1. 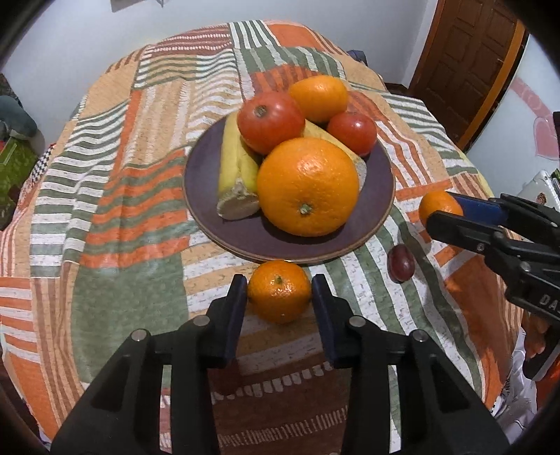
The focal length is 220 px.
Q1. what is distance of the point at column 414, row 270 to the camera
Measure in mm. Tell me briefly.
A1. Its depth is about 142 millimeters.

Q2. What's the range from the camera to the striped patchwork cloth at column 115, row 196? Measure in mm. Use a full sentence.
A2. The striped patchwork cloth at column 115, row 196 sits about 174 millimeters away.

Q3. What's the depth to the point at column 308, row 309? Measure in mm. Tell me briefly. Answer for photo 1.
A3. It's roughly 130 millimeters from the lens.

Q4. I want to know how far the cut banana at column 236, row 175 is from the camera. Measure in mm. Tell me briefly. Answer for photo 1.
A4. Around 148 millimeters.

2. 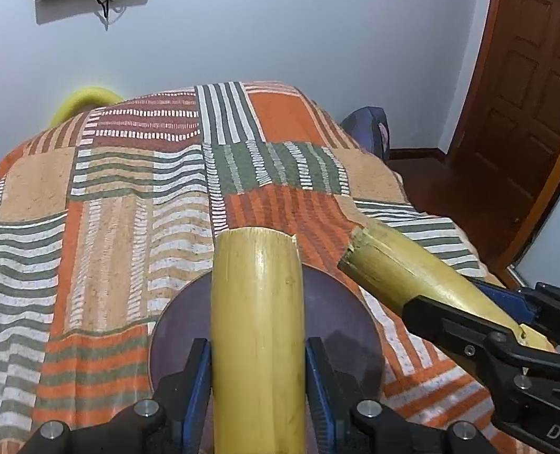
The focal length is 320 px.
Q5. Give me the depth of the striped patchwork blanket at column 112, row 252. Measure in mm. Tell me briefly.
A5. Roughly 324 millimeters.

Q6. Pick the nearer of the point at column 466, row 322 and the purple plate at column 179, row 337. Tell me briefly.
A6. It's the point at column 466, row 322.

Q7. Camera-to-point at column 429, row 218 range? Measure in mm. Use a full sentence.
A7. The camera is 449 millimeters from the point at column 429, row 218.

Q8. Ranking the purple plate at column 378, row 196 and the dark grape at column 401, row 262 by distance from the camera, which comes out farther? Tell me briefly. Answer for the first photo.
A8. The purple plate is more distant.

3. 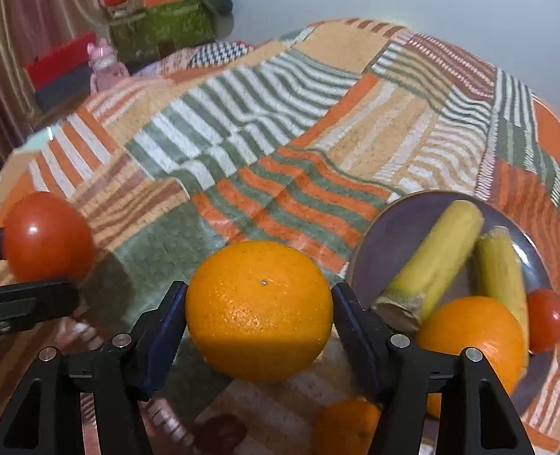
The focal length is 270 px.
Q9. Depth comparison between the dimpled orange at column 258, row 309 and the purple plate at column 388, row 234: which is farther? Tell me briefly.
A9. The purple plate is deeper.

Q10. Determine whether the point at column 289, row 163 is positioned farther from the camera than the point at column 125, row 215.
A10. yes

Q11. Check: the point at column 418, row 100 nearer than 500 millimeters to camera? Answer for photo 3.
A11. yes

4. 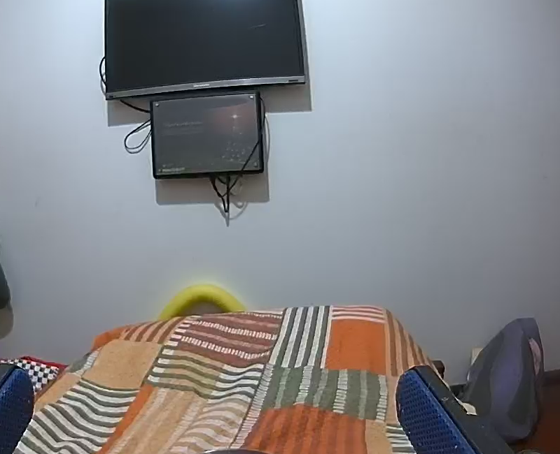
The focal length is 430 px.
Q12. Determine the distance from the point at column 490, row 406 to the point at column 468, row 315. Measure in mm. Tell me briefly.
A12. Just about 393 millimeters.

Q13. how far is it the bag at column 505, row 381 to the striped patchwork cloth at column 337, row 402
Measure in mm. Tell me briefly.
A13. Roughly 1064 millimeters.

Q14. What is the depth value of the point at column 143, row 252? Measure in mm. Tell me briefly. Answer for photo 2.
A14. The point at column 143, row 252 sits about 338 millimeters away.

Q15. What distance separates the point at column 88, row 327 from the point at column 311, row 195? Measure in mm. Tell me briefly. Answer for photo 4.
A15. Somewhere around 1041 millimeters.

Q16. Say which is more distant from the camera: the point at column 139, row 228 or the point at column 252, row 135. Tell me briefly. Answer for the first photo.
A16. I'd go with the point at column 139, row 228.

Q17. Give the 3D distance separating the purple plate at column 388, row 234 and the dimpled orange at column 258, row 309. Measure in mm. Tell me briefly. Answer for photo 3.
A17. Roughly 123 millimeters in a straight line.

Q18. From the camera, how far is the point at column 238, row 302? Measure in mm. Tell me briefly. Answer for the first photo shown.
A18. It's 94 millimeters away.

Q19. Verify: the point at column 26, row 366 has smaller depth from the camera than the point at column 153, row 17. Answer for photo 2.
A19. yes

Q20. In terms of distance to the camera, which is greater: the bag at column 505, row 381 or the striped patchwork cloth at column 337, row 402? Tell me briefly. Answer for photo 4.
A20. The bag is further away.

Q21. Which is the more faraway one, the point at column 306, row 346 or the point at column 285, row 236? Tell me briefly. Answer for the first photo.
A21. Probably the point at column 285, row 236.

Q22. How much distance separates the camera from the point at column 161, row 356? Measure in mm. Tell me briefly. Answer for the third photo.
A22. Approximately 74 millimeters.

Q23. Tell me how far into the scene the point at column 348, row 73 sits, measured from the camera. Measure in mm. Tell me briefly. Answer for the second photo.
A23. Somewhere near 1458 millimeters.

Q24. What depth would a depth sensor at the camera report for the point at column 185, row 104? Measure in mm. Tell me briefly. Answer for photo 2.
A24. Close to 558 millimeters.

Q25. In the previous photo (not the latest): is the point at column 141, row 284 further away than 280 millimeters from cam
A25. no

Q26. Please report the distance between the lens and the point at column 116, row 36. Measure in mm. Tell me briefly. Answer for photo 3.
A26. About 979 millimeters.

